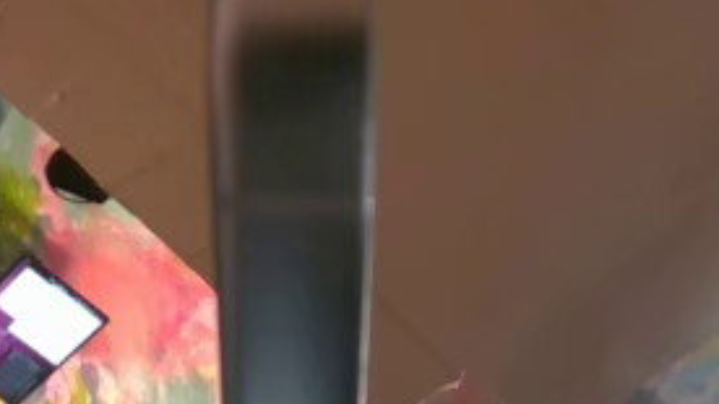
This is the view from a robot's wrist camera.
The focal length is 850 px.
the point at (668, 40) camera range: 84.8 centimetres
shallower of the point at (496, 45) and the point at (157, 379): the point at (496, 45)
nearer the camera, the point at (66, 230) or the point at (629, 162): the point at (629, 162)
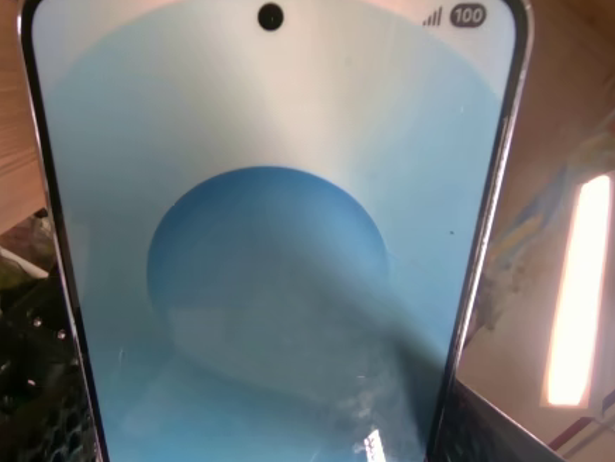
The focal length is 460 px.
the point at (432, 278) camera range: 7.6 centimetres
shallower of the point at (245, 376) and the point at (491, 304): the point at (245, 376)
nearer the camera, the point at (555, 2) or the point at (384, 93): the point at (384, 93)
